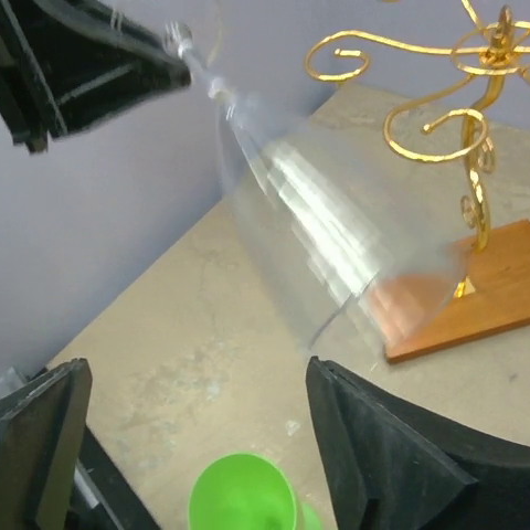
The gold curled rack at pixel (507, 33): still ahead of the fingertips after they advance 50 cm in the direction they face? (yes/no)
No.

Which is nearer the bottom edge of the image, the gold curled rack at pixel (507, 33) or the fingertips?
The fingertips.

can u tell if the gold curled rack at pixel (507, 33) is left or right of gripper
right

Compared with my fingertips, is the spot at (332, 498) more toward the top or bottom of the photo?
Bottom.

